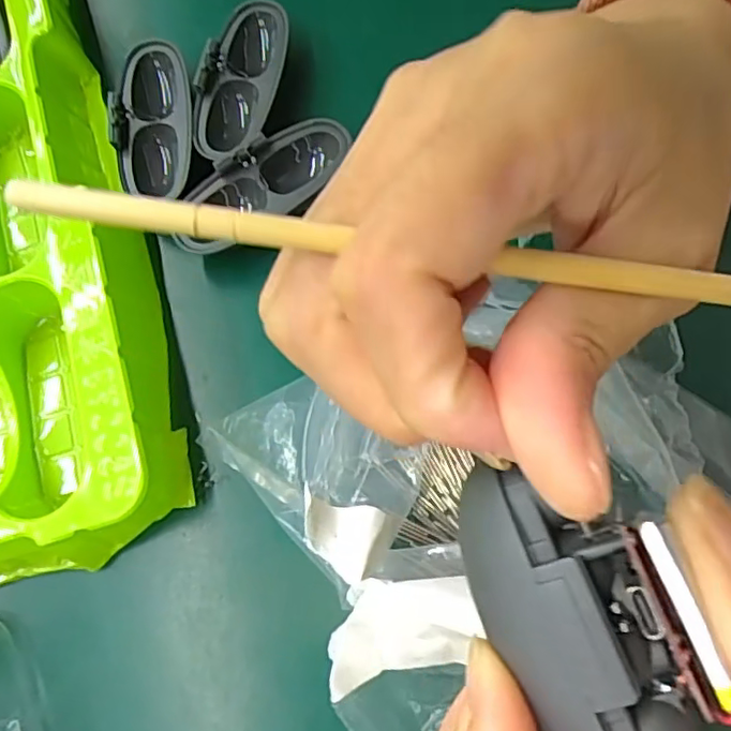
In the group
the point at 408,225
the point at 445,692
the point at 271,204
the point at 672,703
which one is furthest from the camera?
the point at 271,204

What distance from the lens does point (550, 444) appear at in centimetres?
9.1

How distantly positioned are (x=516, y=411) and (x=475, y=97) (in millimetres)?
48

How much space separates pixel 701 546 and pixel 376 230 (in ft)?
0.27

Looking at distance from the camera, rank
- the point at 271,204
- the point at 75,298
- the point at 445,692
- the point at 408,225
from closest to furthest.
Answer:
the point at 408,225 → the point at 445,692 → the point at 75,298 → the point at 271,204

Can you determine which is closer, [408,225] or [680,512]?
[408,225]

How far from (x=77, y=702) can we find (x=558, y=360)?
0.18 meters

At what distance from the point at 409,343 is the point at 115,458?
0.11 metres

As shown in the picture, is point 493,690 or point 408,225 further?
point 493,690

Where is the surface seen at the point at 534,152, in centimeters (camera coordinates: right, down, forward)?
(2.5, -3.1, 9.2)

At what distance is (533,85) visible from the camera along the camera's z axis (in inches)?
3.59

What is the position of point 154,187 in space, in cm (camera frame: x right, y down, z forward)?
(-7.2, -6.1, 21.5)

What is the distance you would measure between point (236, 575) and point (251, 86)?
0.582 ft

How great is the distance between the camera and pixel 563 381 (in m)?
0.10

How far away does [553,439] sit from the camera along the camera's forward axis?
91 millimetres

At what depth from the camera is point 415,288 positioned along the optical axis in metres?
0.09

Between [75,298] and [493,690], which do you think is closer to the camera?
[493,690]

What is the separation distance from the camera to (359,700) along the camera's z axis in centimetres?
15.6

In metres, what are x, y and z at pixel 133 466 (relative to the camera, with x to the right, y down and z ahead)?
(-0.064, 0.028, 0.173)

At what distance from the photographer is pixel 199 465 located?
20.1 centimetres

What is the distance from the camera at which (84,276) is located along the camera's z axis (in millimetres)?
189

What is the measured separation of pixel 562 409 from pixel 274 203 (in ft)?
0.49

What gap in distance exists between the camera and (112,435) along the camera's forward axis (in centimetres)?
17.5
